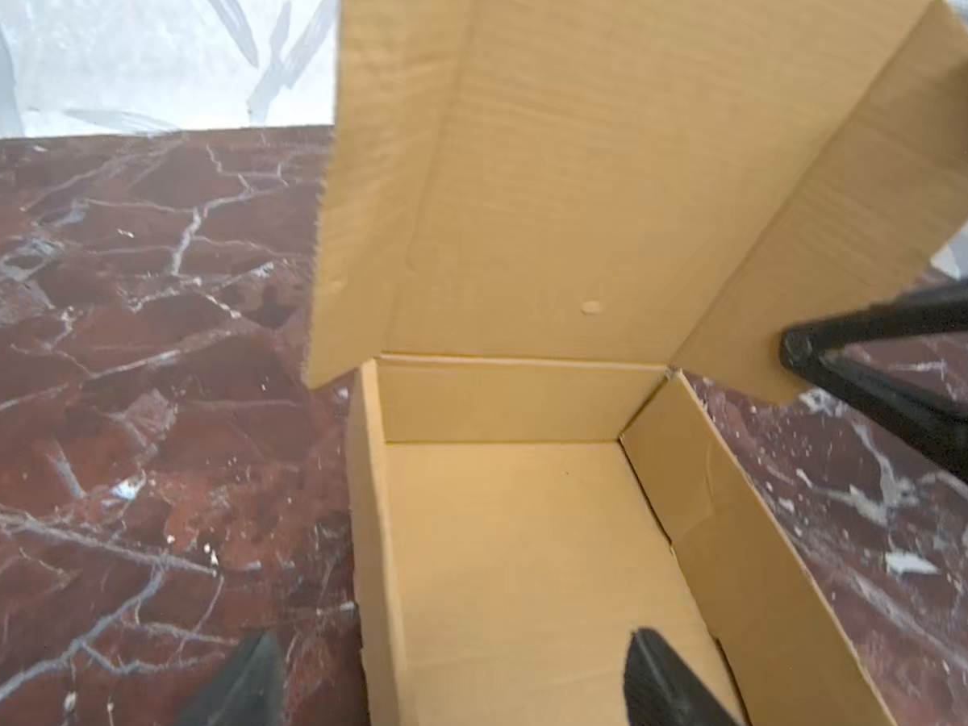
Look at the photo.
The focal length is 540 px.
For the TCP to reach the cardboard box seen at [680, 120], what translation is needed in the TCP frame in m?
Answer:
0.068 metres to the right, 0.072 metres up, 0.113 metres forward
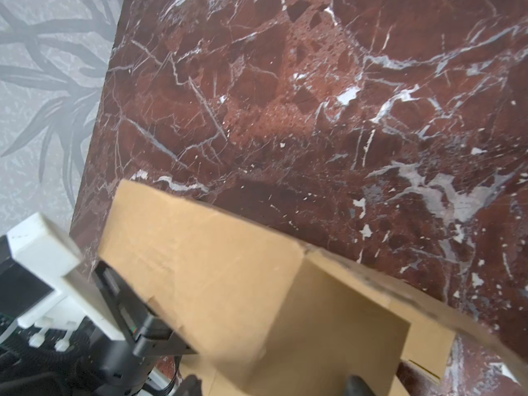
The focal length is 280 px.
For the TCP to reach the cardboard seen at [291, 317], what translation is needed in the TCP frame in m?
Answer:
0.007 metres to the right, 0.022 metres up, 0.008 metres forward
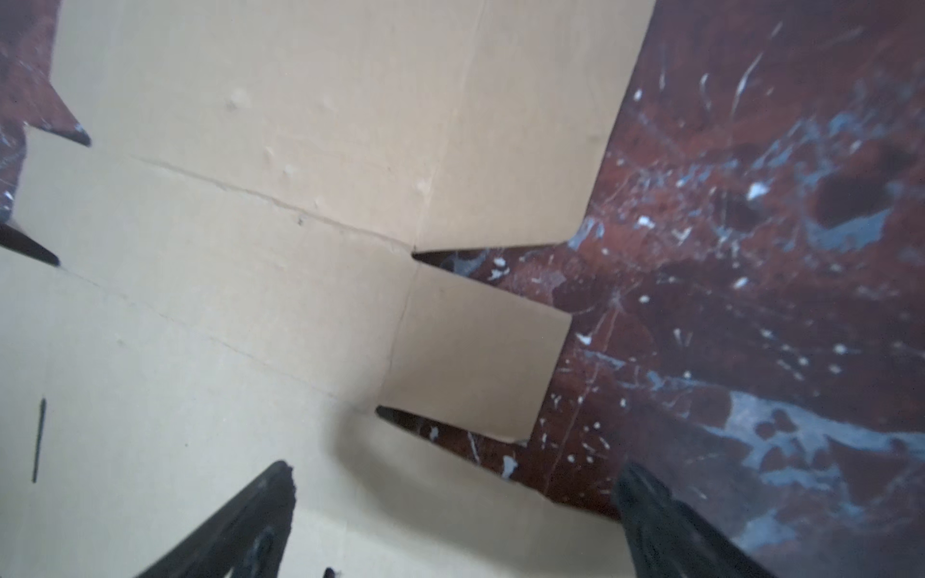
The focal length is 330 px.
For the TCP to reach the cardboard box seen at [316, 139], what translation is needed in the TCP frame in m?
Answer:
0.048 metres to the left, 0.081 metres up, 0.059 metres forward
